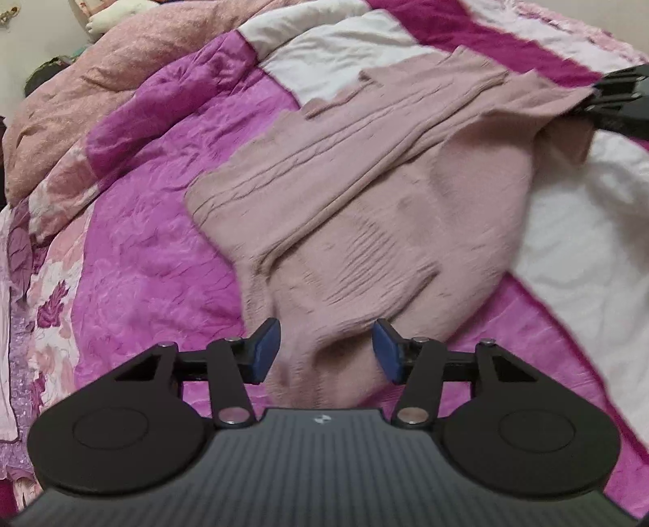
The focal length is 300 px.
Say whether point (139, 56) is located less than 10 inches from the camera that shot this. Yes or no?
No.

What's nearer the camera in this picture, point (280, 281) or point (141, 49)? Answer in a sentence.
Between point (280, 281) and point (141, 49), the one more in the foreground is point (280, 281).

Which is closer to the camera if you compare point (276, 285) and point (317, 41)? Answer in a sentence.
In the comparison between point (276, 285) and point (317, 41), the closer to the camera is point (276, 285).

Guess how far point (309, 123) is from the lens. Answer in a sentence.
From where the picture was taken, point (309, 123) is about 14.2 inches away.

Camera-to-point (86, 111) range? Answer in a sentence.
The camera is separated from point (86, 111) by 17.5 inches.

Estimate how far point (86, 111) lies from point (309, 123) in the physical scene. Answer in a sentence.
From point (309, 123) to point (86, 111) it is 20.5 inches.

